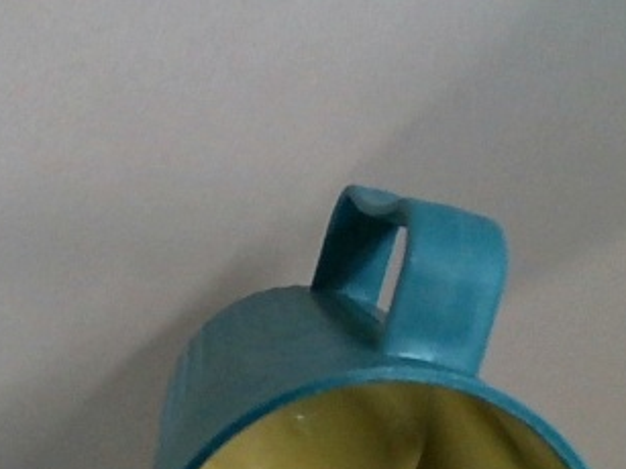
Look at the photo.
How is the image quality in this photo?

The photo is dim and a little grainy, with soft shadows across the surface.

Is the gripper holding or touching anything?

No gripper is visible

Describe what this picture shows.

A blue-teal mug with a yellow inside and its handle pointing up sits at the bottom of the frame against a plain grey surface.

What's the distance from my viewpoint to the spot at pixel (553, 408)? No need to be exact. Answer in a sentence.

The depth at the spot at pixel (553, 408) is 33 centimeters.

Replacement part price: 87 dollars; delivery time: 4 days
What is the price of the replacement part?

The replacement part costs 87 dollars.

